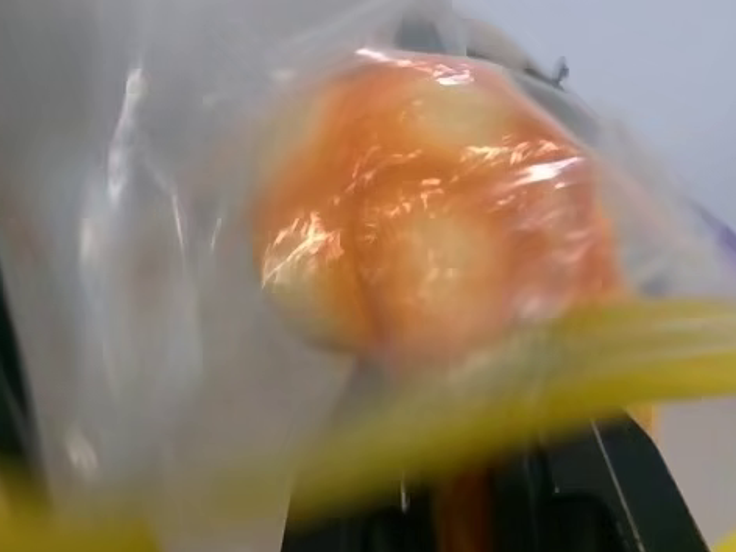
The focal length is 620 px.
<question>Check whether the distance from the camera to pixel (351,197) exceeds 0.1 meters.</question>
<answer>No</answer>
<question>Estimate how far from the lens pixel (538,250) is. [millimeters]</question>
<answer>Around 81 millimeters.</answer>
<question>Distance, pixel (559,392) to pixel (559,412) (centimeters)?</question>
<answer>Estimated: 0.3 centimeters.</answer>
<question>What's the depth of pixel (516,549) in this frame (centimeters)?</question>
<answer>I'd say 6.4 centimeters.</answer>
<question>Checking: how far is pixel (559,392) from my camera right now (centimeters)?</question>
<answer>About 7.7 centimeters from the camera.</answer>
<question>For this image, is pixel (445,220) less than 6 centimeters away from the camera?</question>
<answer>No</answer>
